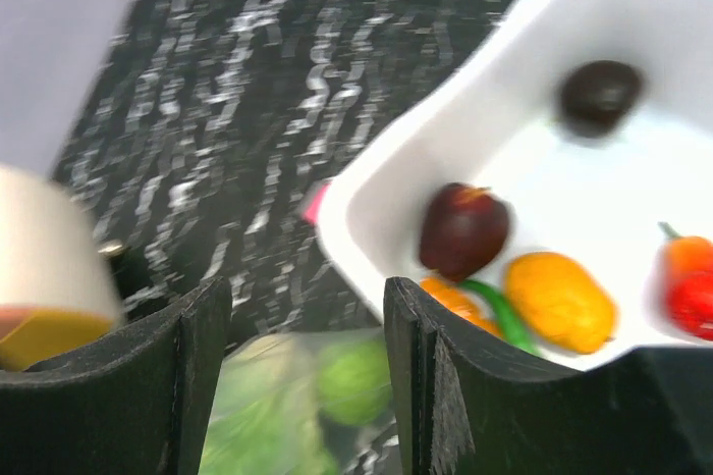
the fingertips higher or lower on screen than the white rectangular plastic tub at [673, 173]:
Lower.
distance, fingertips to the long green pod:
25.9 centimetres.
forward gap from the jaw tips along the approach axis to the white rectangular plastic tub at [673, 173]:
18.8 centimetres.
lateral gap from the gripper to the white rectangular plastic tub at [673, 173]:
Right: 30.2 centimetres.
